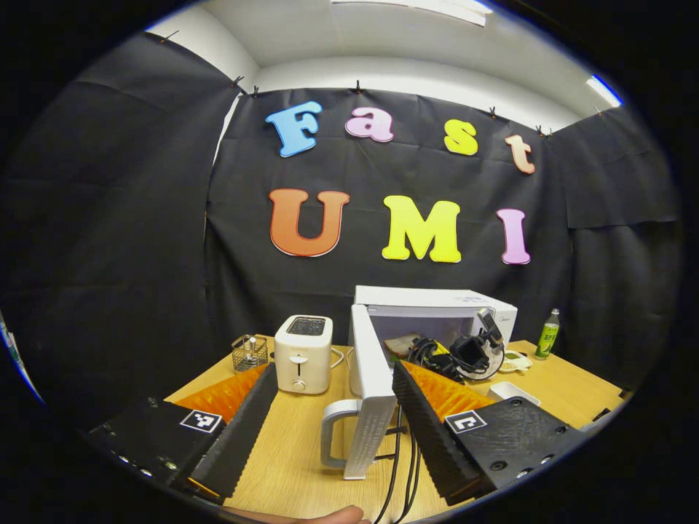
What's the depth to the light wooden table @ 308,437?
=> 29.9 cm, roughly.
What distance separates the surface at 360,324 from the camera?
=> Close to 36.1 cm.
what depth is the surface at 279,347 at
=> Roughly 44.8 cm from the viewpoint.
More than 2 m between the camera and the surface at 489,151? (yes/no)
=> No
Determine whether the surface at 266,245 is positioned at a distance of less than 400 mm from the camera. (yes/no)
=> No
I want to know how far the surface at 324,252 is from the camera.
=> Estimated at 90.5 cm.
